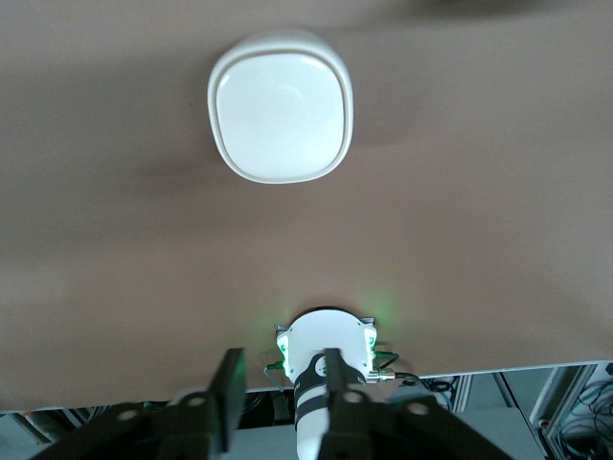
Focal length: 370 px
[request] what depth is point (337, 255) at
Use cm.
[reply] That's 61.0cm.
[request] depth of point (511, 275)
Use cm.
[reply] Around 64.4cm.
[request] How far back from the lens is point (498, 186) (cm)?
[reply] Roughly 54.1cm.
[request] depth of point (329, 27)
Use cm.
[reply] About 41.7cm from the camera.
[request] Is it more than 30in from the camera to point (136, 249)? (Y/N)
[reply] N
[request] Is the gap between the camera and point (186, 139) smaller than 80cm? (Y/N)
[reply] Y
